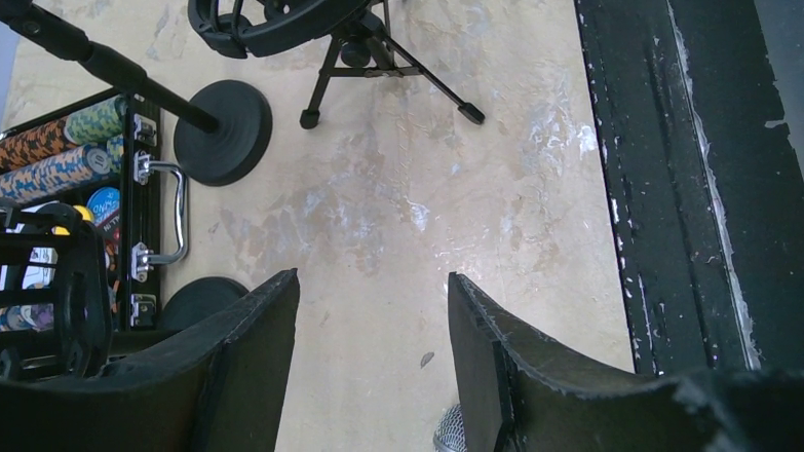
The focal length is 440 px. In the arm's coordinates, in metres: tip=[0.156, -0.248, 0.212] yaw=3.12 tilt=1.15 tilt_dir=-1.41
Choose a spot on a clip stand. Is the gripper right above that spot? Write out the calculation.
Clip stand: pixel (224, 123)
Spot straight below the gripper: (479, 311)
Gap right in the image ≈ -0.234 m
Gap up in the image ≈ 0.178 m
Image right, in the arm's axes = (cos(yaw), sin(yaw)) = (cos(3.12), sin(3.12)) = (-1.000, 0.022)
Image up, in the arm's axes = (-sin(yaw), cos(yaw)) = (-0.022, -1.000)
Move = gap right × image right + gap up × image up = -0.234 × (-1.000, 0.022) + 0.178 × (-0.022, -1.000) = (0.230, -0.183) m
New position = tip + move = (0.156, -0.248) + (0.230, -0.183) = (0.386, -0.431) m
Distance to move = √(0.230² + (-0.183)²) = 0.294 m
Lined up (within 0.02 m)? 0.294 ≥ 0.02, so no
